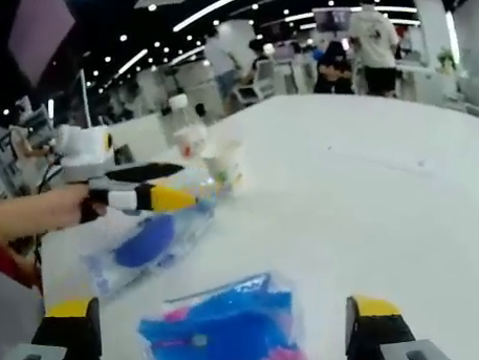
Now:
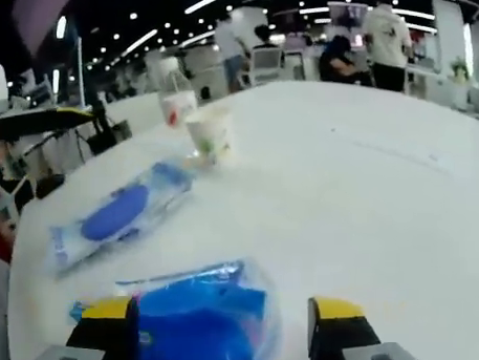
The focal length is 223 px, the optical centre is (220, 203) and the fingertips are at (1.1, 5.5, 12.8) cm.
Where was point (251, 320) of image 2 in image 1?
[282, 314]
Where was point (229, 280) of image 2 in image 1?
[259, 288]
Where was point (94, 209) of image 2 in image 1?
[124, 239]
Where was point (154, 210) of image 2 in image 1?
[185, 237]
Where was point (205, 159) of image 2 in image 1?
[221, 186]
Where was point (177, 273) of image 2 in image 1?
[216, 288]
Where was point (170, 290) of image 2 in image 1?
[212, 300]
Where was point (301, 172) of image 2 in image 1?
[307, 192]
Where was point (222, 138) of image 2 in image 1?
[236, 168]
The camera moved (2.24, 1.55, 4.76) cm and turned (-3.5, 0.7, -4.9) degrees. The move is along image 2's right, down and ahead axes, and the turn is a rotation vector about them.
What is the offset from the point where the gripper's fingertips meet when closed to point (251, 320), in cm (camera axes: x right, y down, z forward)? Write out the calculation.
Match in image 1: (282, 314)
Lens distortion: too large to triangulate
Depth by eye: about 11.0 cm
Right of the camera: about 1.7 cm
Down from the camera: about 6.4 cm
From the fingertips = (right, down, depth) - fingertips = (1.7, 6.4, 11.0) - (1.1, 5.5, 12.8) = (0.6, 0.9, -1.8) cm
Between the fingers? yes
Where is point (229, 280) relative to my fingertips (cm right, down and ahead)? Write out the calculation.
Match in image 1: (259, 288)
Lens distortion: too large to triangulate
Depth by eye: about 14.9 cm
Right of the camera: about 0.6 cm
Down from the camera: about 5.4 cm
From the fingertips = (right, down, depth) - fingertips = (0.6, 5.4, 14.9) - (1.1, 5.5, 12.8) = (-0.5, -0.1, 2.1) cm
Between the fingers? no
